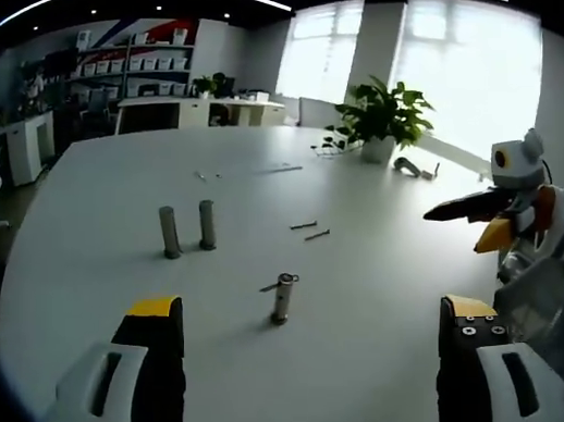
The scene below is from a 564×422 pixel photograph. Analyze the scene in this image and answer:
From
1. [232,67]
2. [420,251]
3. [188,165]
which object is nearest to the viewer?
[420,251]

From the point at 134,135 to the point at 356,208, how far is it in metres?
0.888

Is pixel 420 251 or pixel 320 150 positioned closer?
pixel 420 251

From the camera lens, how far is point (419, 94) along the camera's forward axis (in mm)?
674

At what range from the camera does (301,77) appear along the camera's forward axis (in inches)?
138.47

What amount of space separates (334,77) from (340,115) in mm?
1649

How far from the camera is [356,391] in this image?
153mm

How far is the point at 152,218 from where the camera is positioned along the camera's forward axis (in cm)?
33.9

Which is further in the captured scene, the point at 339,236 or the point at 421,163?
the point at 421,163

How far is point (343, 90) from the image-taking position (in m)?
2.940

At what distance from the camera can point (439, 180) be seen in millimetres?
860

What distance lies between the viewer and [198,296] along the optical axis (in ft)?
0.764

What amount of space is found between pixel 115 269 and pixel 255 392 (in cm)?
21.9

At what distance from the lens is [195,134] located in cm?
86.2

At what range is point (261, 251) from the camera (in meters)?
0.317

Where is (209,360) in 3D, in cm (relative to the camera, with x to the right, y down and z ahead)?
(-6.9, 13.5, 16.9)

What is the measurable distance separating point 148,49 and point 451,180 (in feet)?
18.182

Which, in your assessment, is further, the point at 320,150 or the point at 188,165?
the point at 320,150

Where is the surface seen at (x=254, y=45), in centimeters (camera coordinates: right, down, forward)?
(-75.9, -382.8, 432.1)

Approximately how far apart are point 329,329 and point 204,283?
14.9 cm

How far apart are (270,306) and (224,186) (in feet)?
1.008

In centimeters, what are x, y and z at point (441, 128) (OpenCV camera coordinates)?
(171.2, -88.6, 193.9)

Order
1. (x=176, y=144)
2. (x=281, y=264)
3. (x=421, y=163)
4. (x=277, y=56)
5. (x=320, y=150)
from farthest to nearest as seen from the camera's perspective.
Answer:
(x=277, y=56), (x=421, y=163), (x=320, y=150), (x=176, y=144), (x=281, y=264)
